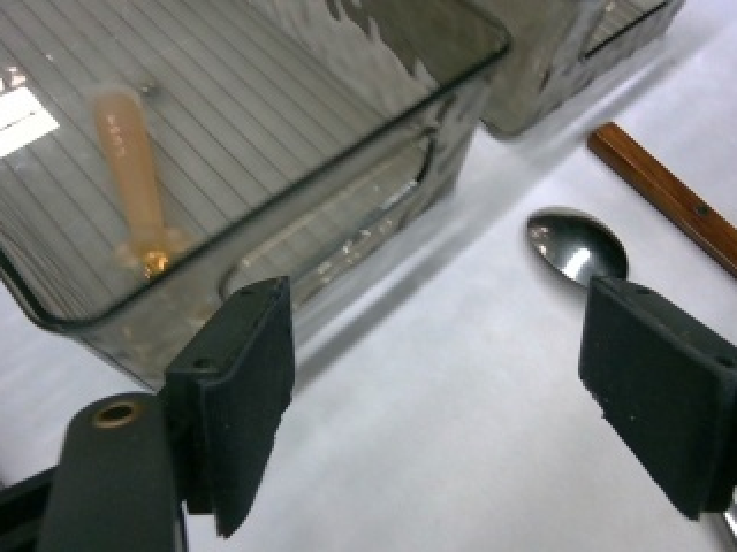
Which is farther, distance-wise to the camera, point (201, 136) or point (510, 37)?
point (201, 136)

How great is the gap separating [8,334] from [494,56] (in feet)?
0.627

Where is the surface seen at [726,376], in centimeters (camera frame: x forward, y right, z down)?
(6.2, 4.7, 1.3)

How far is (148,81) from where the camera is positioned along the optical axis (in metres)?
0.240

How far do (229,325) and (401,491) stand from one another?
11.2 cm

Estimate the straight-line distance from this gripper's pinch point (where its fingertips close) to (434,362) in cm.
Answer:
7.9

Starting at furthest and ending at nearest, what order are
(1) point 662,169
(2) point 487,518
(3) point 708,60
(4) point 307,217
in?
1. (3) point 708,60
2. (1) point 662,169
3. (2) point 487,518
4. (4) point 307,217

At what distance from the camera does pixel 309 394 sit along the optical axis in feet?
0.590

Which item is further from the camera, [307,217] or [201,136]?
[201,136]

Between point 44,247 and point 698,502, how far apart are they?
0.716 ft

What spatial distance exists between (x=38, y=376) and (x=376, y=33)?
180 mm

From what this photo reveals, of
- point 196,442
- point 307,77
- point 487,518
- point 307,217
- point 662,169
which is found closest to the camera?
point 196,442

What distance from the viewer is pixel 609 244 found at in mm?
205

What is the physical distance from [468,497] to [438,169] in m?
0.118

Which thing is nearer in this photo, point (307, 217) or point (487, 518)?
point (307, 217)

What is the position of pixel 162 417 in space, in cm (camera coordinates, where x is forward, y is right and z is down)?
(6.6, -2.6, 1.8)

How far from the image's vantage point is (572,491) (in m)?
0.168

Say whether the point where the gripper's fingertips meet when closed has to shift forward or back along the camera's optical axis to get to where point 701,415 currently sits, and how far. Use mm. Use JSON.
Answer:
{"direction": "back", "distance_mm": 46}

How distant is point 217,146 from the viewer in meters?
0.224

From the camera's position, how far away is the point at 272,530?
0.160 meters

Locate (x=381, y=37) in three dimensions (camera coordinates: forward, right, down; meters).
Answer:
(0.205, 0.005, -0.098)

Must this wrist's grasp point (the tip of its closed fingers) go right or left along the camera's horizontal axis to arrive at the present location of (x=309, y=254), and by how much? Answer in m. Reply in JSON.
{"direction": "left", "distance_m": 0.036}

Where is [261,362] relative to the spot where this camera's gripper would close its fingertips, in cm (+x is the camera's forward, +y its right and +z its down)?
(-3.1, -3.4, 0.6)

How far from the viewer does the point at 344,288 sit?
0.652 feet

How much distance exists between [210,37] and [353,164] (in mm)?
167

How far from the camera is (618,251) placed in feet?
0.667

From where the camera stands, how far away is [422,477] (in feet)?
0.554
